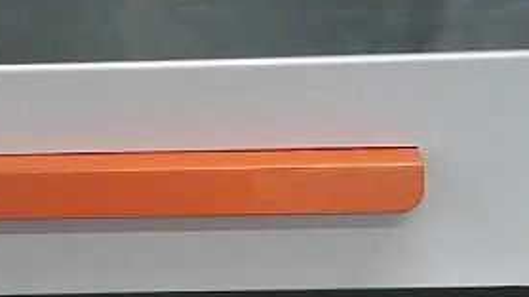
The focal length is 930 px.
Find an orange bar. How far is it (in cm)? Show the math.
Position in the image: (290, 181)
Opposite edges: (29, 156), (30, 218)
Size in the image = sqrt((30 - 29)**2 + (218 - 156)**2) = 62 px
Physical size ~ 2.7 cm
Distance from the camera = focal length * physical size / size in the image = 930 * 2.7 / 62 = 40.5 cm
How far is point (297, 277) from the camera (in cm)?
42.1
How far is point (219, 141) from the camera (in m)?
0.404
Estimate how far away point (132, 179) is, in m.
0.389
